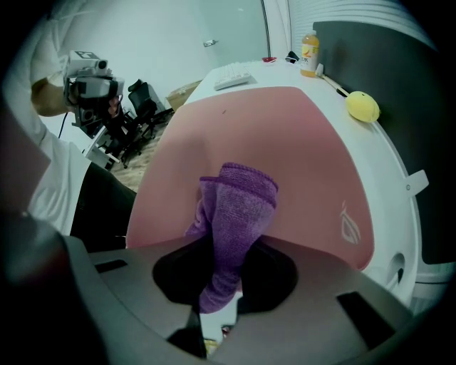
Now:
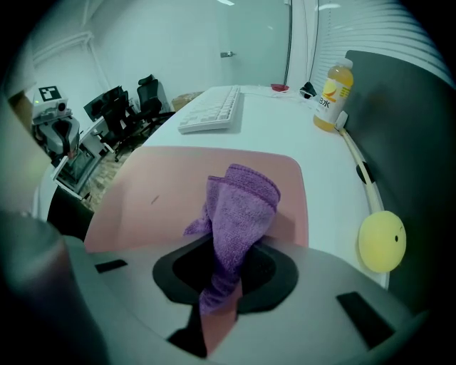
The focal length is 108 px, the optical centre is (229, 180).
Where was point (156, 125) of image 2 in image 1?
[156, 125]
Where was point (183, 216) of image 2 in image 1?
[250, 109]
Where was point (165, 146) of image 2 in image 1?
[210, 96]
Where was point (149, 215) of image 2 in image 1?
[225, 117]
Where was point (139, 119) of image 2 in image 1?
[137, 123]
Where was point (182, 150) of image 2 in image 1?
[226, 94]
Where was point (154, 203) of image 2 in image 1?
[225, 112]
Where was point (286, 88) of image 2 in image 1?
[274, 58]
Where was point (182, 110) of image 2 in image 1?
[202, 84]
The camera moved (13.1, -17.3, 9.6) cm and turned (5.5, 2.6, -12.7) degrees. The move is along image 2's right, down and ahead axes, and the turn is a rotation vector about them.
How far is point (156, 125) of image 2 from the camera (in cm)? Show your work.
Same point in image 1: (156, 125)
Lens distortion: too large to triangulate
Depth by eye ≈ 185.5 cm
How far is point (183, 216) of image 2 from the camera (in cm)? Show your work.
Same point in image 1: (250, 109)
Lens distortion: too large to triangulate
Depth by eye ≈ 13.6 cm
